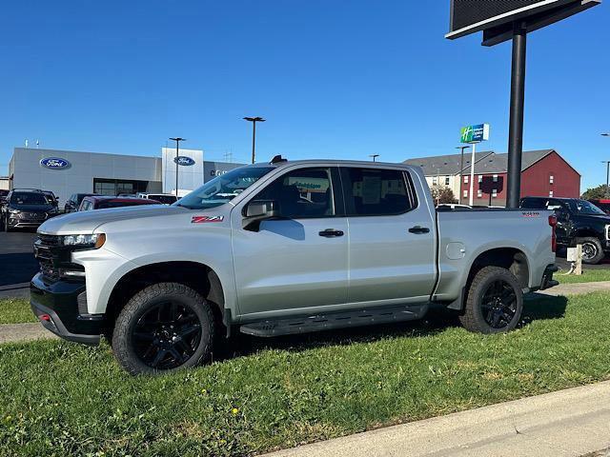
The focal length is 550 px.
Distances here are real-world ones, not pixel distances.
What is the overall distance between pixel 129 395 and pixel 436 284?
333cm

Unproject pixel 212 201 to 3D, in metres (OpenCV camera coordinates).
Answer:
(-0.88, -0.26, 5.25)

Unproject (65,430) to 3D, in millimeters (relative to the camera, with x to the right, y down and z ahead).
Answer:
(-1498, 1266, 3459)

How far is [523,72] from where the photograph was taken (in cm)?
1099

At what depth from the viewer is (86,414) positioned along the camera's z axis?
371 centimetres

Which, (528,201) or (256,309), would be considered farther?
(528,201)

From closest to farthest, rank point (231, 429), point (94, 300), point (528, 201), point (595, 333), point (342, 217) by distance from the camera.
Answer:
1. point (231, 429)
2. point (94, 300)
3. point (342, 217)
4. point (595, 333)
5. point (528, 201)

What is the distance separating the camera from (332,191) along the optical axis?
549cm

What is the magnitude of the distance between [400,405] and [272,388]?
1.00 metres

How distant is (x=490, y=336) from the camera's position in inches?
245

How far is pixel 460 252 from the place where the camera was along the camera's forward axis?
6.06 meters

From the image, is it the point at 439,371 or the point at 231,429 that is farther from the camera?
the point at 439,371

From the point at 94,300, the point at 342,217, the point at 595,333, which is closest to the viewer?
the point at 94,300

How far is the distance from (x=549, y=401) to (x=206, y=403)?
266cm

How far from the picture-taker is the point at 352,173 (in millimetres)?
5648

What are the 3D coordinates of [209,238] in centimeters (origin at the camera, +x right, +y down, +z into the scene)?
(-83, 9, 478)

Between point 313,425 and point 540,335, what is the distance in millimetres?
3685

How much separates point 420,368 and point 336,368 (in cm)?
76

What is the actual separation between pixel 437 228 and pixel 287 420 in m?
2.92

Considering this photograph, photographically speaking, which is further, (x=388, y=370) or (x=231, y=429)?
(x=388, y=370)

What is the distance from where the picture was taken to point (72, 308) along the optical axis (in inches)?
174

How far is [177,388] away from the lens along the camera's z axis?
14.0 ft

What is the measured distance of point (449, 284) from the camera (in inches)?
237
